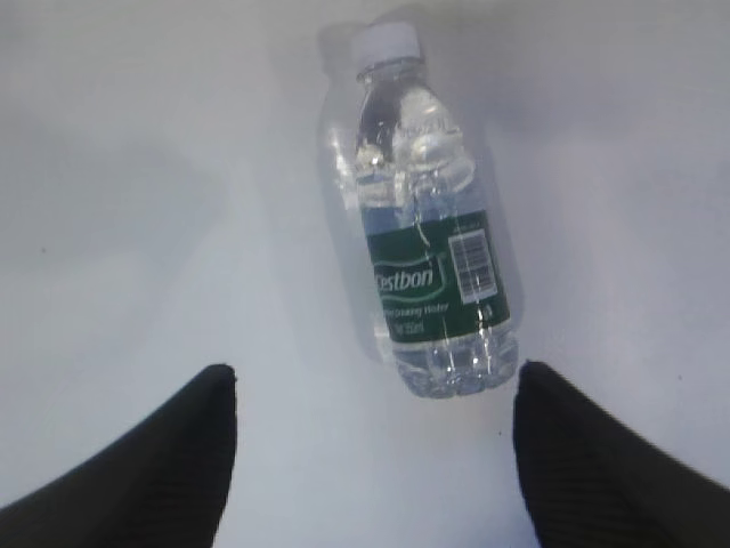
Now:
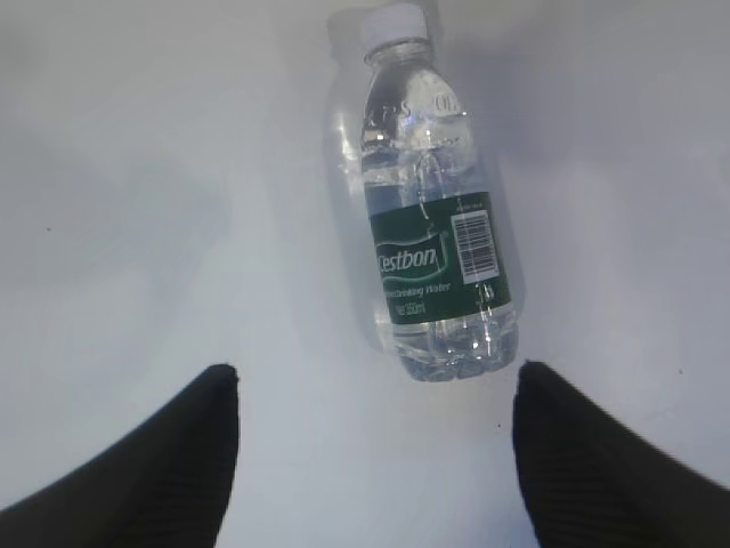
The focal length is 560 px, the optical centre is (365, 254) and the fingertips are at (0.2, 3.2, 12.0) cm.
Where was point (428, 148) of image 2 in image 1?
[424, 169]
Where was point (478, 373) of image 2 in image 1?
[478, 390]
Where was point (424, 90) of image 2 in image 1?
[418, 110]
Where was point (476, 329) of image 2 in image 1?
[475, 346]
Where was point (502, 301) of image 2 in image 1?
[501, 319]
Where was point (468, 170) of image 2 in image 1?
[464, 190]
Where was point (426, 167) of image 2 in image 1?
[421, 188]
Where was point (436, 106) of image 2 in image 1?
[430, 126]
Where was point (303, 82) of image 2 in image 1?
[296, 98]
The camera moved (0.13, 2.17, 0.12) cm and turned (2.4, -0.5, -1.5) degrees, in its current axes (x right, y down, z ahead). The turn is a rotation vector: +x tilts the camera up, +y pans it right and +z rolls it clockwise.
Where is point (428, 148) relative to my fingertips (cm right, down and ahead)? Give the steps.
In image 1: (424, 169)
Lens distortion: small
Without the rotation = (424, 169) rotated by (-2.4, 0.5, 1.5) degrees = (431, 194)
Disparity in y = 194 - 148 = 46 px
Pixels from centre = 194 - 254 = -60 px
Depth = (focal length * move down - pixels from centre * move ahead) / disparity = (560 * 2.17 - (-60) * 0.12) / 46 = (1215.2 - (-7.2)) / 46 = 1222.4 / 46 = 26.6 cm
Right of the camera = (x - centre x) * depth / focal length = (428 - 365) * 26.6 / 560 = 3.0 cm
Down from the camera = (y - centre y) * depth / focal length = (148 - 254) * 26.6 / 560 = -5.0 cm
From the fingertips = (right, down, depth) - fingertips = (3.0, -5.0, 26.6) - (0.2, 3.2, 12.0) = (2.8, -8.2, 14.6) cm
Between the fingers? no
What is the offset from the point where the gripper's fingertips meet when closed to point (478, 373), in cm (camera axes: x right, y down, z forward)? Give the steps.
In image 1: (478, 390)
Lens distortion: small
Without the rotation = (478, 390) rotated by (-2.4, 0.5, 1.5) degrees = (480, 418)
Disparity in y = 418 - 373 = 45 px
Pixels from centre = 418 - 254 = 164 px
Depth = (focal length * move down - pixels from centre * move ahead) / disparity = (560 * 2.17 - 164 * 0.12) / 45 = (1215.2 - 19.68) / 45 = 1195.52 / 45 = 26.6 cm
Right of the camera = (x - centre x) * depth / focal length = (478 - 365) * 26.6 / 560 = 5.4 cm
Down from the camera = (y - centre y) * depth / focal length = (373 - 254) * 26.6 / 560 = 5.7 cm
From the fingertips = (right, down, depth) - fingertips = (5.4, 5.7, 26.6) - (0.2, 3.2, 12.0) = (5.2, 2.5, 14.6) cm
Between the fingers? no
